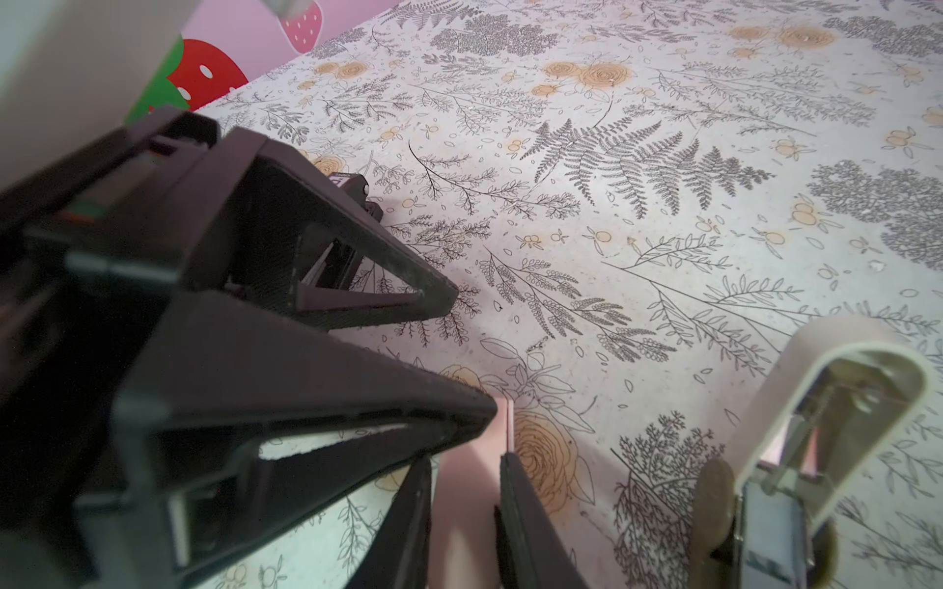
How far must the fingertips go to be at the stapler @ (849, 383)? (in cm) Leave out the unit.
9.9
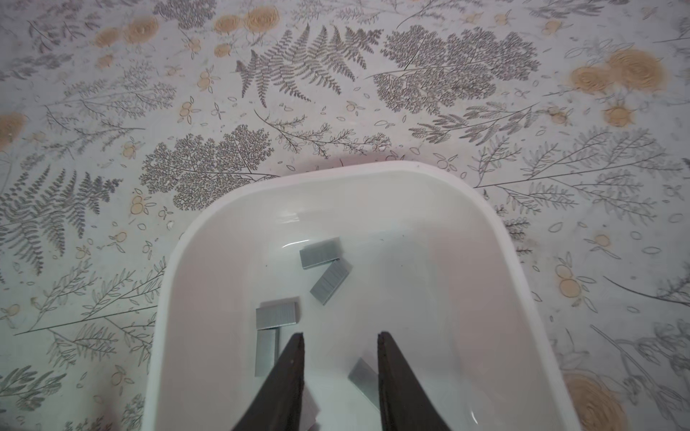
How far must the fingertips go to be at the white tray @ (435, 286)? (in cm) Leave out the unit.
9.2
